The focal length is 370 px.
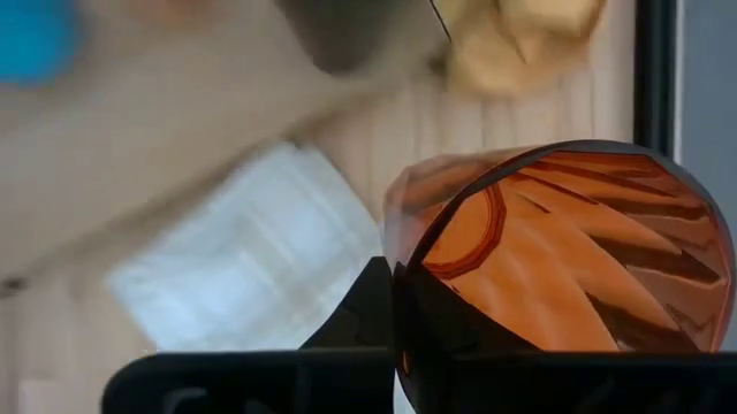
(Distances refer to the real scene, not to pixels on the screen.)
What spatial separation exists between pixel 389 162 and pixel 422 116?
0.05 m

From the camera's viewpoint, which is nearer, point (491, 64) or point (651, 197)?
point (651, 197)

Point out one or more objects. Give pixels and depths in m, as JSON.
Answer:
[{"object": "ribbed orange cup", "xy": [557, 259], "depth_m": 0.142}]

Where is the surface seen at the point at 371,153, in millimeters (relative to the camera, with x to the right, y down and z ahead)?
(5, -47, 311)

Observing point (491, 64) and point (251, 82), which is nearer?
point (251, 82)

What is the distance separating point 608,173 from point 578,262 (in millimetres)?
34

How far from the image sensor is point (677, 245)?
0.12 meters

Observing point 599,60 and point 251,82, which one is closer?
point 251,82

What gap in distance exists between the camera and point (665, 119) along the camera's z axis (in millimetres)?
303

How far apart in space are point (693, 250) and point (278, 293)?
9.85 inches

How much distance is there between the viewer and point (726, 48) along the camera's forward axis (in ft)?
1.01

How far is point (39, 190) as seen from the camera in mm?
264

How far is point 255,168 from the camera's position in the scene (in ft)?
0.94

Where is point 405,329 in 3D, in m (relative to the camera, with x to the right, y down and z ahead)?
(0.009, 0.028, 0.086)

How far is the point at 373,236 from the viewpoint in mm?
293

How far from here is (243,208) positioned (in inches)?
11.30

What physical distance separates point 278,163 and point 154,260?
12.3 cm

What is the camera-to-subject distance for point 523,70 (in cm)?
29.6
